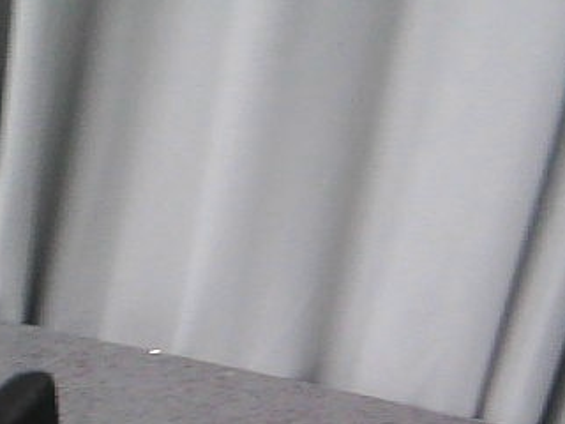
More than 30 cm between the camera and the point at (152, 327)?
Yes.
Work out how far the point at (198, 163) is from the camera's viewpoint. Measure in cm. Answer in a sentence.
The distance between the lens and the point at (198, 163) is 62.2 cm.
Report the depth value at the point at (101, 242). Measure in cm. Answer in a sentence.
Relative to the camera, the point at (101, 242) sits at a depth of 66.4 cm.
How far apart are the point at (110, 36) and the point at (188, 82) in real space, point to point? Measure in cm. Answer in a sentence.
Measured in 3D, the distance from the point at (110, 36) to the point at (188, 82) is 6.3 cm.
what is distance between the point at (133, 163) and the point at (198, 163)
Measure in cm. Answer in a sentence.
The actual distance between the point at (133, 163) and the point at (198, 163) is close to 5.3 cm.
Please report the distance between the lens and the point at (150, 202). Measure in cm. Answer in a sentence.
In this image, the depth of the point at (150, 202) is roughly 64.4 cm.
